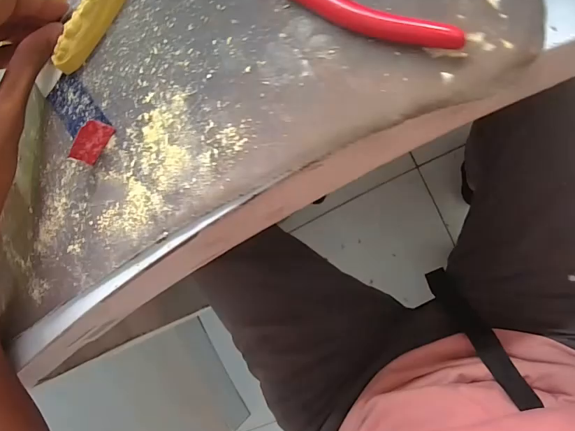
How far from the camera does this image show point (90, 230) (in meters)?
0.18

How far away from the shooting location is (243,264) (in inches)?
19.23

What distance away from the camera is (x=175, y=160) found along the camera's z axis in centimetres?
16.5

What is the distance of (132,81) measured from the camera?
0.17 meters

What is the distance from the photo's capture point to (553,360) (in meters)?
0.33

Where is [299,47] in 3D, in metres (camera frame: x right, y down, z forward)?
(0.001, -0.060, 0.148)

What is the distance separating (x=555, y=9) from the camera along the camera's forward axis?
11.8 centimetres

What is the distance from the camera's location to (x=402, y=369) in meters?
0.38

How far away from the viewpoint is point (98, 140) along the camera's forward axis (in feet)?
0.57

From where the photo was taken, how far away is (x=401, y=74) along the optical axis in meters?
0.14
